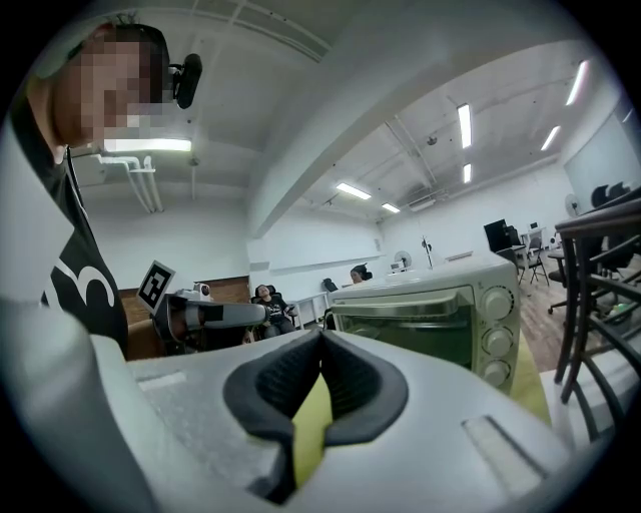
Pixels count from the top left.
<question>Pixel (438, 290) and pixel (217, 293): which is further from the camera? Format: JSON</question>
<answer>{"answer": "pixel (217, 293)"}</answer>
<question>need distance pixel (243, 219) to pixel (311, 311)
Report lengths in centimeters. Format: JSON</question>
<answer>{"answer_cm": 265}</answer>
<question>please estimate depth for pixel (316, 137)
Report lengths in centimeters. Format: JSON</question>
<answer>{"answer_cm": 127}</answer>
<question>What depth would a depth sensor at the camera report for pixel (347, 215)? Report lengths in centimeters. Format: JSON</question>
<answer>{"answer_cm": 511}</answer>
